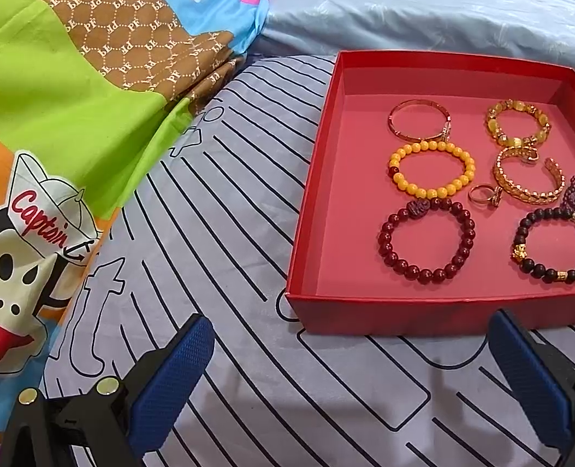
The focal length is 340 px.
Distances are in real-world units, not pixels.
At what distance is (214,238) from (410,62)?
0.747 feet

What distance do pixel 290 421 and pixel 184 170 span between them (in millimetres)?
221

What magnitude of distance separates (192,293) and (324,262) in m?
0.088

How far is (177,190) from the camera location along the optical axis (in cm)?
27.4

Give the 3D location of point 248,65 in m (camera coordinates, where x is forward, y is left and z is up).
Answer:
(0.473, 0.069, 0.256)

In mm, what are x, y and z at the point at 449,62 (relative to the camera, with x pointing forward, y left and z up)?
(251, -142, 157)

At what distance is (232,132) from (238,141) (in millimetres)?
19

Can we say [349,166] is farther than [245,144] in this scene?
No

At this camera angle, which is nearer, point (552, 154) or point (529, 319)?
point (529, 319)

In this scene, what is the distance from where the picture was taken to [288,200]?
242mm

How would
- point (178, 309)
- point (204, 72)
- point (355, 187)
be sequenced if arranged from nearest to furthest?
1. point (178, 309)
2. point (355, 187)
3. point (204, 72)

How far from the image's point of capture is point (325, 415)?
15.2cm

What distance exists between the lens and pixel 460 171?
222mm

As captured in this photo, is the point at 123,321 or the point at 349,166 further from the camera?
the point at 349,166

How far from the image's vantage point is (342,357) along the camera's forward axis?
0.551 ft

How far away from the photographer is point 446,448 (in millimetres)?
126

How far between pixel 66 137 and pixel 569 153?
1.537 feet

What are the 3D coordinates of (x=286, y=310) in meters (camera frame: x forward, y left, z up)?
(0.192, 0.001, -0.045)

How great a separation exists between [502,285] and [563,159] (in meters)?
0.145

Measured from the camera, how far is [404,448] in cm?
13.3

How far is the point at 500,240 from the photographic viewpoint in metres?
0.181

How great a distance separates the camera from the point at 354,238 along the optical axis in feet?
0.682

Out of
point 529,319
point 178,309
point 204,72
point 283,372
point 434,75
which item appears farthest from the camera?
point 204,72
